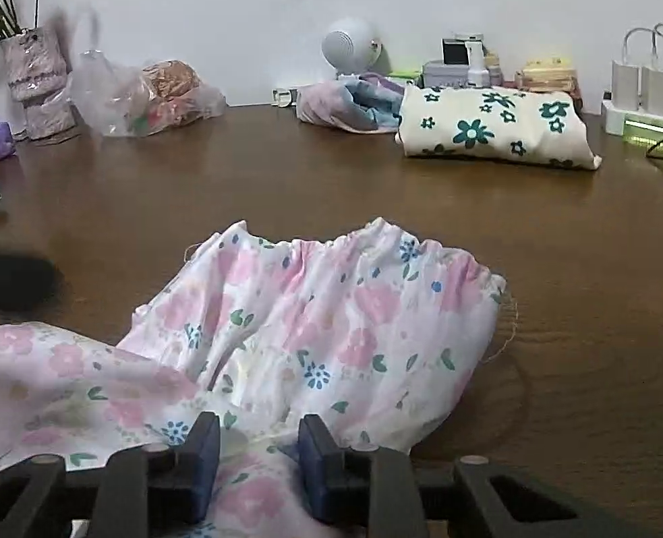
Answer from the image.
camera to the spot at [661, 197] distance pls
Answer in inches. 14in.
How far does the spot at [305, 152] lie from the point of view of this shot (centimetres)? 51cm.
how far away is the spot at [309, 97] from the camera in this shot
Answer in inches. 23in.
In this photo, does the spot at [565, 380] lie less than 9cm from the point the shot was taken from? No.
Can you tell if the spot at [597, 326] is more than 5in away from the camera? Yes.
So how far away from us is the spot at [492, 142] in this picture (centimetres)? 42cm.
